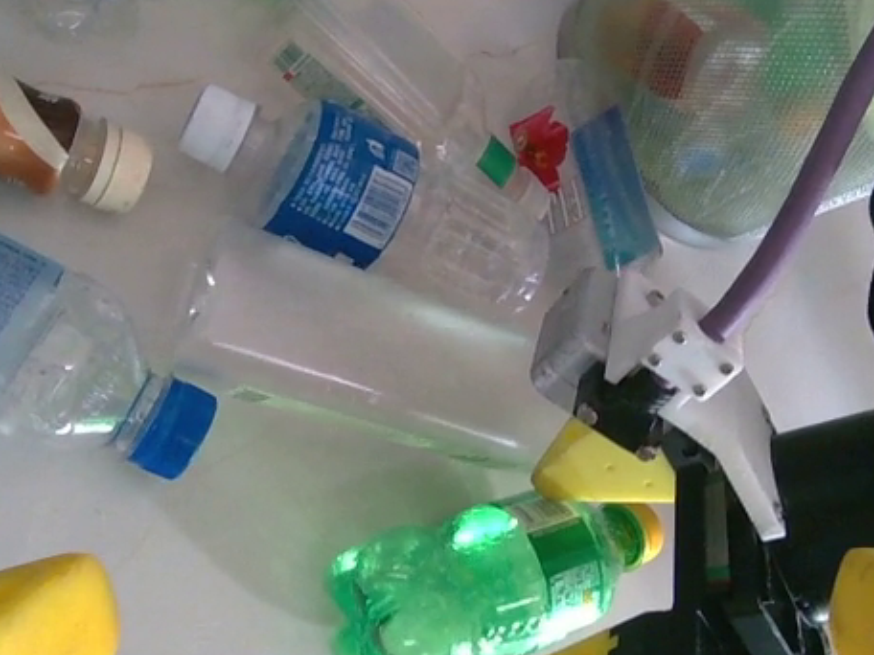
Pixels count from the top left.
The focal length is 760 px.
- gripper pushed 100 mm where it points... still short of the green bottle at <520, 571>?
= yes
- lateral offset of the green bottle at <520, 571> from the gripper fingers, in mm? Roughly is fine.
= right 20
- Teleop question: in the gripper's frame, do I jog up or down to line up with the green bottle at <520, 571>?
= down
